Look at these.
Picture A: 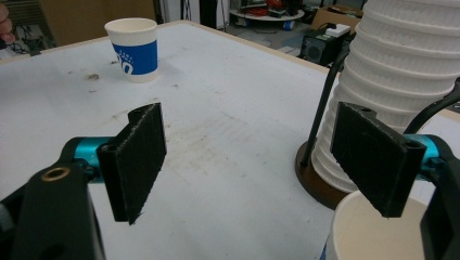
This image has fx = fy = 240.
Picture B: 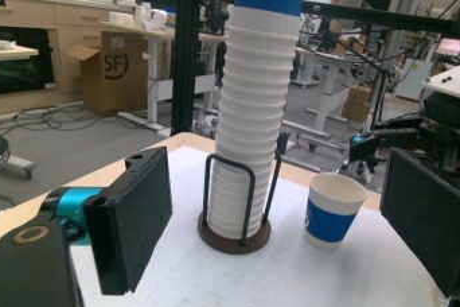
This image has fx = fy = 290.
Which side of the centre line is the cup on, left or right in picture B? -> Right.
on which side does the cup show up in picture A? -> Left.
